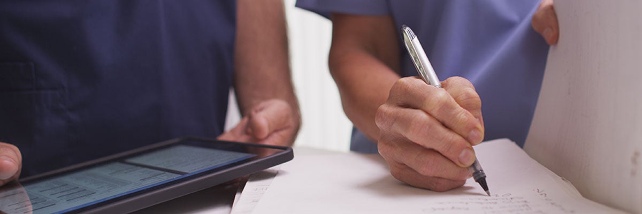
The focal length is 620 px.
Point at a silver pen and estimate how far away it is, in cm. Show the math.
Pixel: (434, 82)
Opposite edges: (402, 25), (490, 195)
Apparent size = sqrt((490 - 402)**2 + (195 - 25)**2) = 191 px
Physical size ~ 13.5 cm
Depth = focal length * physical size / apparent size = 620 * 13.5 / 191 = 43.8 cm
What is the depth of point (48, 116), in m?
0.645
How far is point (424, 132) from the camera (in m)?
0.408
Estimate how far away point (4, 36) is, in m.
0.618
